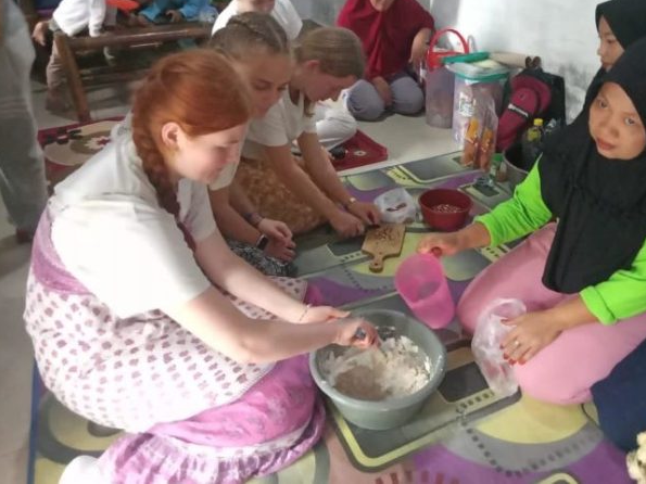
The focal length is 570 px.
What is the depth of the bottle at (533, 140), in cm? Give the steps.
Edges: (536, 117), (526, 169)
Real span ≈ 18.6 cm
Span in pixels = √((536 − 526)² + (169 − 117)²) = 53 px
Distance from the camera = focal length × real span / span in pixels = 570 × 18.6 / 53 = 200.0 cm
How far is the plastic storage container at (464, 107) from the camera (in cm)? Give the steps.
Edges: (461, 61), (461, 146)
Real span ≈ 35.0 cm
Span in pixels = 146 − 61 = 85 px
Distance from the camera = focal length × real span / span in pixels = 570 × 35.0 / 85 = 234.7 cm
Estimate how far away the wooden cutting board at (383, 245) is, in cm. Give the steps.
Edges: (380, 223), (380, 272)
Real span ≈ 14.4 cm
Span in pixels = 272 − 223 = 49 px
Distance from the camera = focal length × real span / span in pixels = 570 × 14.4 / 49 = 167.5 cm
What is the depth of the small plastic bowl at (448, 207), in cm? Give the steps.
Edges: (419, 205), (472, 205)
Real span ≈ 16.8 cm
Span in pixels = 472 − 419 = 53 px
Distance from the camera = focal length × real span / span in pixels = 570 × 16.8 / 53 = 180.7 cm
